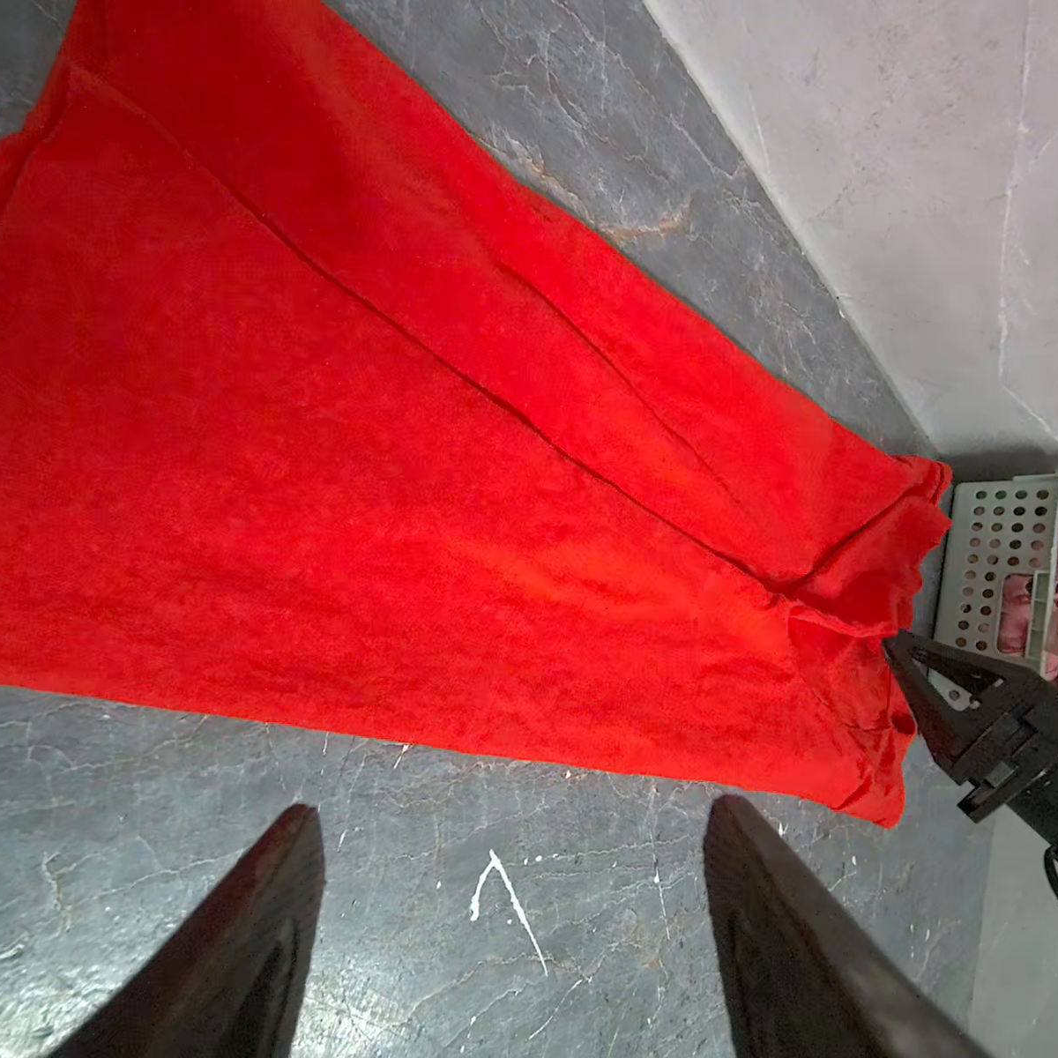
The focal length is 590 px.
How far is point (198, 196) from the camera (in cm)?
16.6
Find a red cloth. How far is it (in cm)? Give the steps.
Position in the image: (285, 438)
Edge pixels: (320, 728), (419, 87)
Size in pixels = √((419 - 320)² + (728 - 87)²) = 649 px
Actual size ≈ 20.7 cm
Depth = focal length × actual size / size in pixels = 590 × 20.7 / 649 = 18.8 cm
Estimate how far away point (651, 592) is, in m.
0.293
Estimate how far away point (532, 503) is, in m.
0.244
